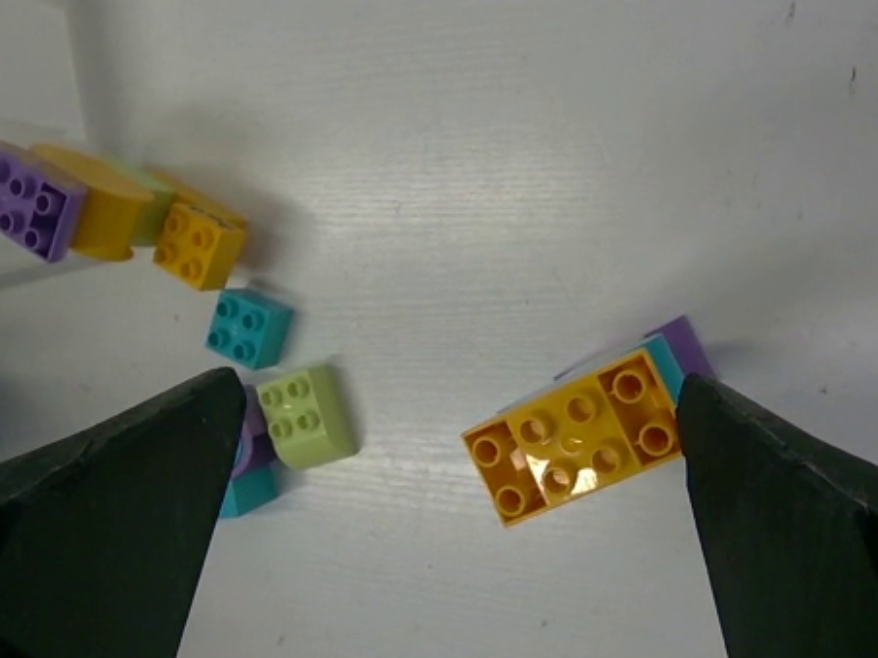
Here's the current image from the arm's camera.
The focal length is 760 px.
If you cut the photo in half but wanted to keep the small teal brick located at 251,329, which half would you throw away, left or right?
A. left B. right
B. right
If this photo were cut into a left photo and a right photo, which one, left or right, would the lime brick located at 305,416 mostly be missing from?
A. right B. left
A. right
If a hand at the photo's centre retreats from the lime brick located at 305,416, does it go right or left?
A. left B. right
B. right
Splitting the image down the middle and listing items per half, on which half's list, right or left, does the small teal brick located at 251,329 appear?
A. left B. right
A. left
